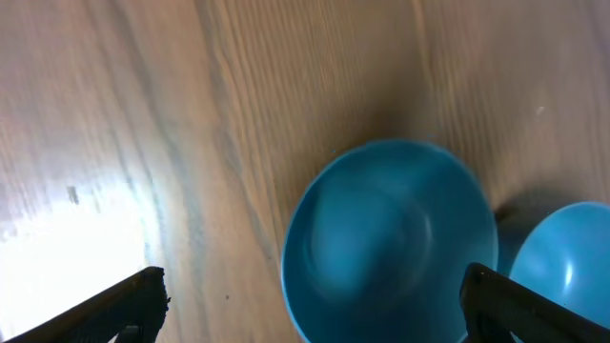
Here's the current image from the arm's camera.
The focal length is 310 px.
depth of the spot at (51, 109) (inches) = 8.6
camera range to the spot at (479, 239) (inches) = 9.6
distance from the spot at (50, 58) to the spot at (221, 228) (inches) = 6.8
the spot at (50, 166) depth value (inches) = 8.6
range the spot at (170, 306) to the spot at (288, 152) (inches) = 6.0
